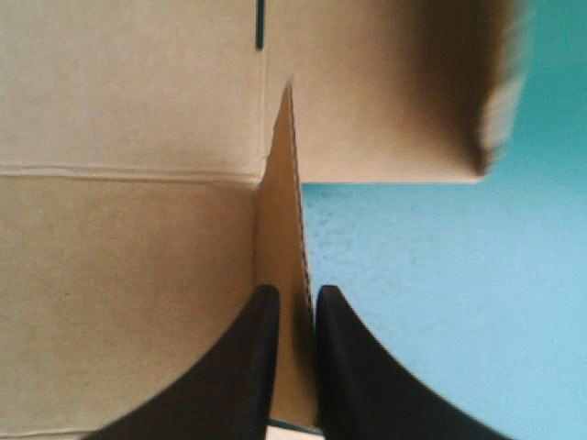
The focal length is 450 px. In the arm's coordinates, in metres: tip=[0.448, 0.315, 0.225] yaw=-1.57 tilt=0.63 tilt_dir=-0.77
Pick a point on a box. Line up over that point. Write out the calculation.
Box: pixel (128, 256)
Spot straight below the gripper: (184, 275)
Error right in the picture ~ -0.027 m
Error up in the picture ~ 0.010 m
Picture right, in the arm's axes = (cos(yaw), sin(yaw)) = (cos(-1.57), sin(-1.57)) = (0.001, -1.000)
Picture up, in the arm's axes = (-sin(yaw), cos(yaw)) = (1.000, 0.001)
Move = error right * picture right + error up * picture up = -0.027 * (0.001, -1.000) + 0.010 * (1.000, 0.001) = (0.010, 0.027) m
Target = tip + move = (0.448, 0.315) + (0.010, 0.027) = (0.458, 0.342) m
Distance to move = sqrt(0.010**2 + 0.027**2) = 0.029 m
Already lined up (within 0.02 m)? 0.029 >= 0.02, so no
